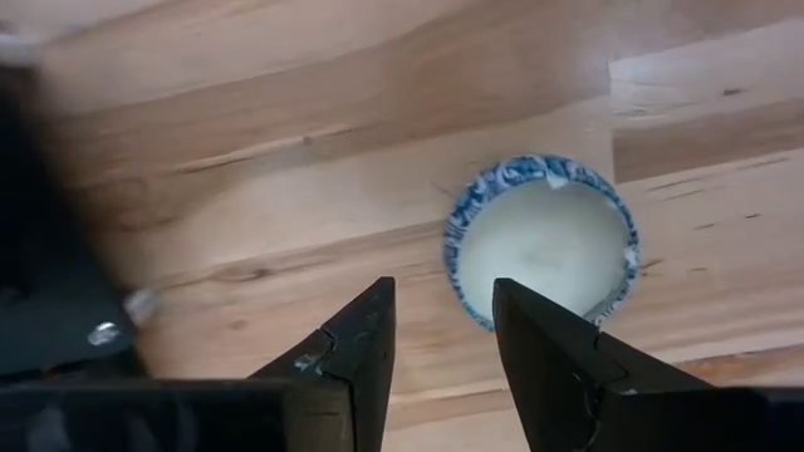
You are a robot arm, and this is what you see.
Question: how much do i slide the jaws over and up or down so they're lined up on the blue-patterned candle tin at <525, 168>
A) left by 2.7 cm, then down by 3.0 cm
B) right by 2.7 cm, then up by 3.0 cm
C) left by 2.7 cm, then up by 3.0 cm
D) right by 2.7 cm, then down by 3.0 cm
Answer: B) right by 2.7 cm, then up by 3.0 cm

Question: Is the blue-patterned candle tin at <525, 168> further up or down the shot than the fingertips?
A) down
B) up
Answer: B) up

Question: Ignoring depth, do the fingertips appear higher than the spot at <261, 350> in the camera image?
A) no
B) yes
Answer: B) yes

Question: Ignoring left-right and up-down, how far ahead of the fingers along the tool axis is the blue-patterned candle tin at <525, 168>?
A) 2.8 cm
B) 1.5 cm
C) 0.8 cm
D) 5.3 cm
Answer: A) 2.8 cm

